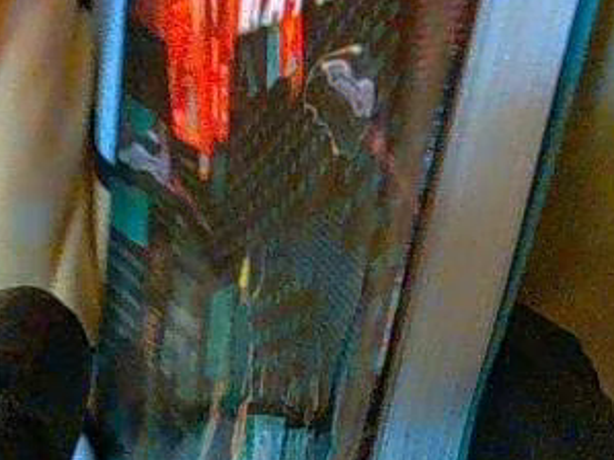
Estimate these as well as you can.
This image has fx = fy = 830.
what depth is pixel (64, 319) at 3.3 inches
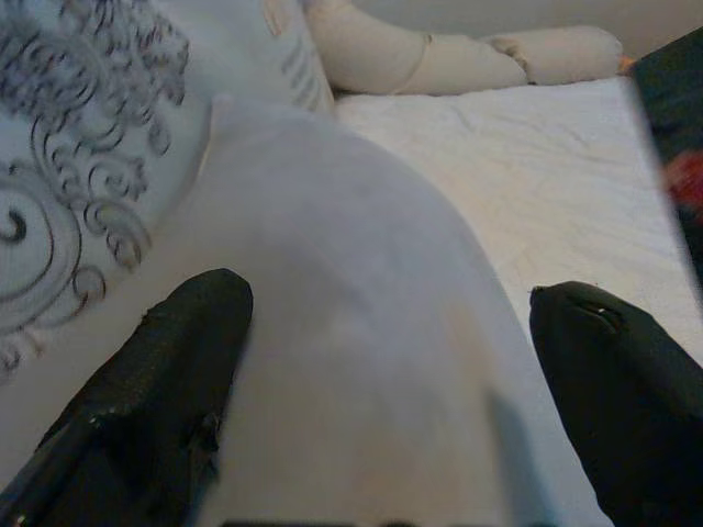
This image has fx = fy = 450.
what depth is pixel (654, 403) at 2.6 inches
